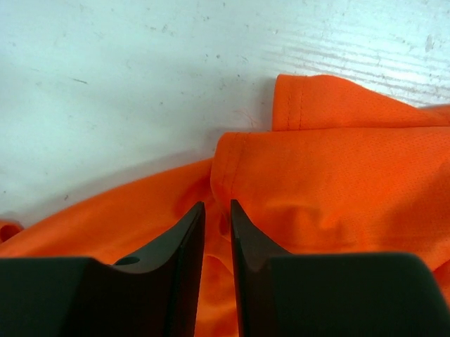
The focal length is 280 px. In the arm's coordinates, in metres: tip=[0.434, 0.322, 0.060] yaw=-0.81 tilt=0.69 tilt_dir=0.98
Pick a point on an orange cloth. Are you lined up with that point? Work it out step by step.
Orange cloth: pixel (349, 173)
Going straight down, the gripper lands at: (221, 199)
Offset right in the image ~ 0.068 m
Offset up in the image ~ 0.018 m
Image right, in the arm's axes = (cos(yaw), sin(yaw)) = (cos(-0.81), sin(-0.81)) = (0.689, -0.724)
Image up, in the arm's axes = (-sin(yaw), cos(yaw)) = (0.724, 0.689)
Move = offset right * image right + offset up * image up = 0.068 * (0.689, -0.724) + 0.018 * (0.724, 0.689) = (0.060, -0.037) m
Target = tip + move = (0.434, 0.322) + (0.060, -0.037) = (0.494, 0.285) m
Length of the move = sqrt(0.060**2 + (-0.037)**2) = 0.070 m
Lined up (within 0.02 m)? 0.070 >= 0.02, so no
